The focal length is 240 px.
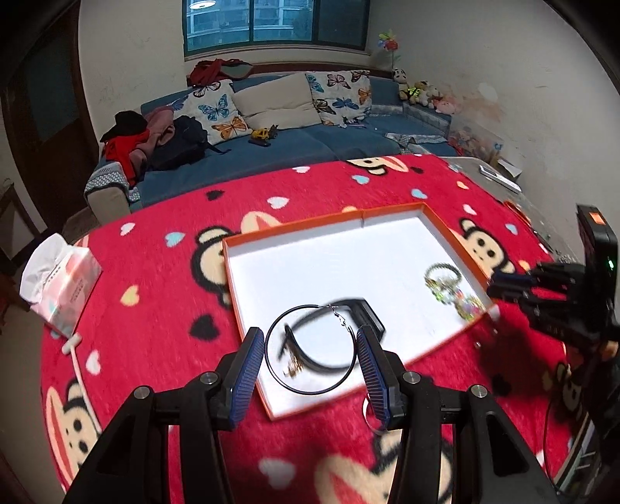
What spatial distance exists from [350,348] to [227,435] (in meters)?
0.14

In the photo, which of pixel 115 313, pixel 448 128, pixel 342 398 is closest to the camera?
pixel 342 398

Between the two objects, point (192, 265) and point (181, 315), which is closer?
point (181, 315)

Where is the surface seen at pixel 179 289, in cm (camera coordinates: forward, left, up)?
(25.0, 15.4, -2.3)

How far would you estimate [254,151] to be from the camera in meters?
1.17

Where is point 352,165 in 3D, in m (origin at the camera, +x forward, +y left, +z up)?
(0.440, -0.085, 0.207)

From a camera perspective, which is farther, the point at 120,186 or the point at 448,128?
the point at 448,128

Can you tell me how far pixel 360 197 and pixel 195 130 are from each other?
119.6cm

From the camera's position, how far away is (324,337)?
0.741ft

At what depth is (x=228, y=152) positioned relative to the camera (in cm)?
116.0

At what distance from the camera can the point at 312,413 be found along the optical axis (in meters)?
0.18

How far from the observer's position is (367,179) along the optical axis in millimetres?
411

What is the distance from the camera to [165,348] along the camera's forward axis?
205 mm

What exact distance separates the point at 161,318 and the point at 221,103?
5.104 feet

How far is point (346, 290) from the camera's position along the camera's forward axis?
0.26 meters

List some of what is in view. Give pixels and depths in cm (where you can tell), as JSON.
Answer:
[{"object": "tissue pack", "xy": [58, 282]}, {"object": "orange-rimmed white tray", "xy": [390, 214], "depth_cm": 32.6}, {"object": "small gold charm", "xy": [293, 367], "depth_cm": 20.5}, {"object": "large thin hoop earring", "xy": [311, 349]}, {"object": "white cable", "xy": [80, 367]}, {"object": "black wristband", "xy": [341, 310], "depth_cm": 24.4}]

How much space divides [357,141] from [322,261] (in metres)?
1.34

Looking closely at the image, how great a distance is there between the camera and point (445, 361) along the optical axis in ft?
0.71
